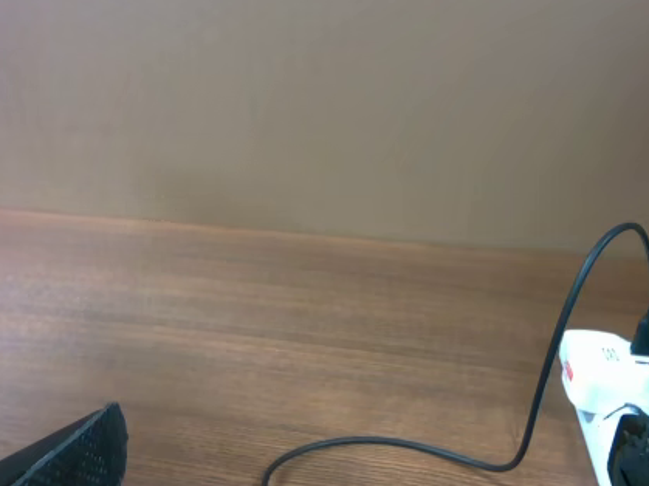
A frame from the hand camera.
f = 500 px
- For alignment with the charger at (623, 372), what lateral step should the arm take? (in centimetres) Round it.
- right by 17 cm
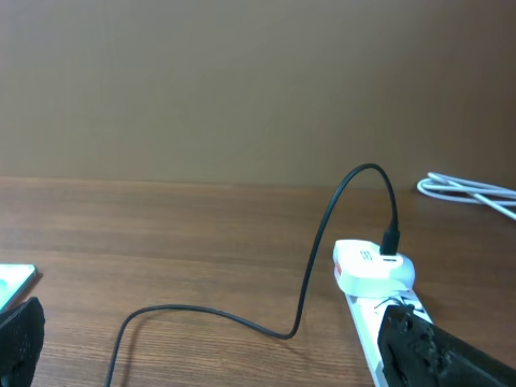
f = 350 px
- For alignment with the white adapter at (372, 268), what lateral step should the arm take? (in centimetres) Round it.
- right by 15 cm
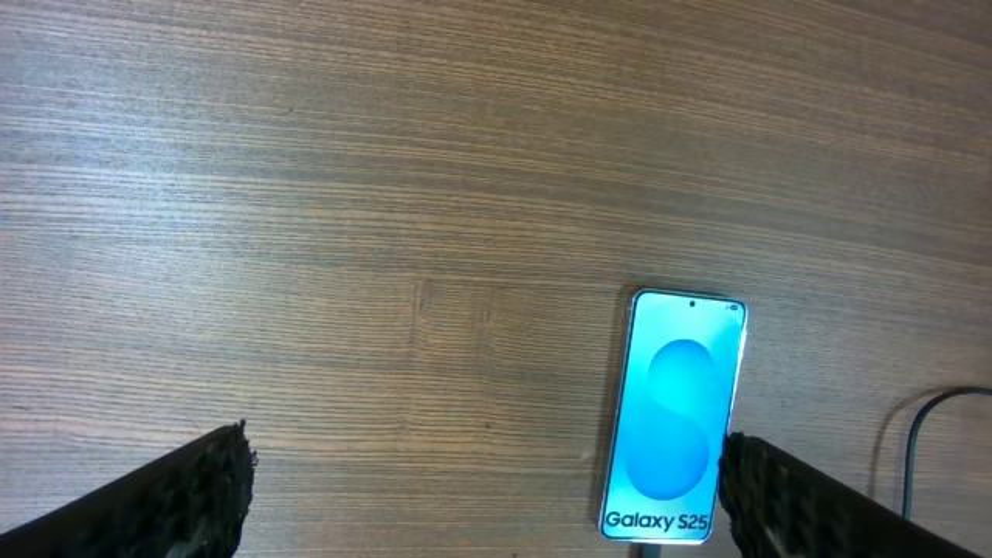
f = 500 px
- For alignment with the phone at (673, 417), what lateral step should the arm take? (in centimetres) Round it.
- right by 10 cm
